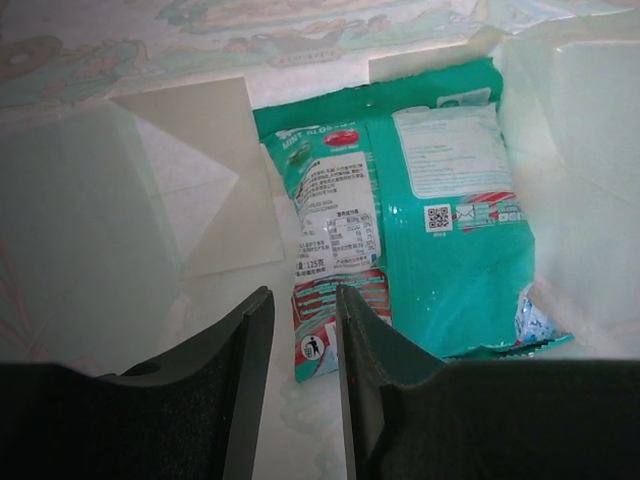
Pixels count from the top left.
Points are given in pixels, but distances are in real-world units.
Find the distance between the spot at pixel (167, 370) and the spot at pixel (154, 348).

7.0 in

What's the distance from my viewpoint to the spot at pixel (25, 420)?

1.2 in

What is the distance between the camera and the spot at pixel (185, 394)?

2.2 in

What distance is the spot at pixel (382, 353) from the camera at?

3.2 in

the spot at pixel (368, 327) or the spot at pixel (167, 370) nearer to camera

the spot at pixel (167, 370)

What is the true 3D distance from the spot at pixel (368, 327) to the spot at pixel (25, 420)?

3.0 in

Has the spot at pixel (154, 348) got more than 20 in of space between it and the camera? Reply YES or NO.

NO

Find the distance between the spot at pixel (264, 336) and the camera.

4.9 in

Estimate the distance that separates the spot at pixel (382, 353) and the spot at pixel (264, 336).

2.1 in

